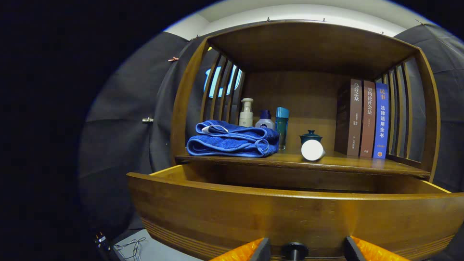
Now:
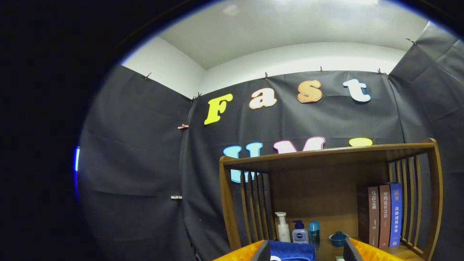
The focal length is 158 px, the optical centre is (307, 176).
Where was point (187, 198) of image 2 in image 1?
[158, 121]
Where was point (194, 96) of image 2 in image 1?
[192, 38]
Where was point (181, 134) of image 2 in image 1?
[169, 65]
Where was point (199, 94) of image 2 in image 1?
[198, 35]
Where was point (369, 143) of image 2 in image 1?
hidden
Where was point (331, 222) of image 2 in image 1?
[305, 124]
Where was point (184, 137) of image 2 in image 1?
[171, 67]
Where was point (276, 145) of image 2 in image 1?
hidden
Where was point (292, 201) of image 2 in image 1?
[264, 97]
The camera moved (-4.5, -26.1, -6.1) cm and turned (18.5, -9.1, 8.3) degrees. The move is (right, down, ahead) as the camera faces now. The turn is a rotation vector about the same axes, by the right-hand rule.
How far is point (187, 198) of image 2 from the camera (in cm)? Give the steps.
Match in image 1: (158, 121)
Lens distortion: too large to triangulate
Depth ~ 102.9 cm
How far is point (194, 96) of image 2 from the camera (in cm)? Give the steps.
Match in image 1: (192, 38)
Lens distortion: too large to triangulate
Depth ~ 126.6 cm
